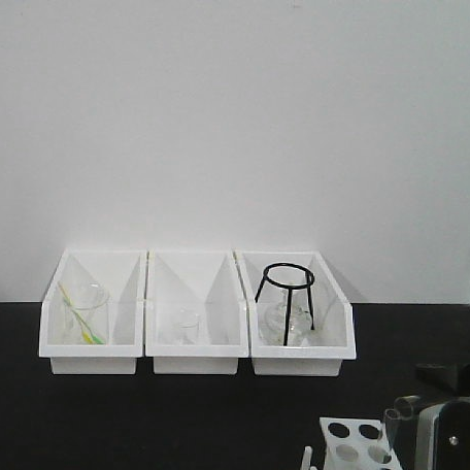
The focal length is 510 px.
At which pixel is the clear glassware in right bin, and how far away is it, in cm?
(286, 320), 85.5 cm
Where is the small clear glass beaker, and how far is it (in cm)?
(185, 321), 90.4 cm
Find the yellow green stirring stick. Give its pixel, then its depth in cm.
(89, 335), 86.6 cm
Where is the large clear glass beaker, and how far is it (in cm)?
(85, 306), 96.0 cm
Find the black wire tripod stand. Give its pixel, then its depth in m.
(265, 278), 0.927 m
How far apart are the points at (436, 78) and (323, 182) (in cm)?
23.5
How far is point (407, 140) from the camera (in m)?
0.857
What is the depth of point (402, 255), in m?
0.940
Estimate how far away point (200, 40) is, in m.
0.792
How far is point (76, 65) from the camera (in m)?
0.809
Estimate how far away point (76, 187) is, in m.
0.888
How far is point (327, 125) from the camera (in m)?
0.848
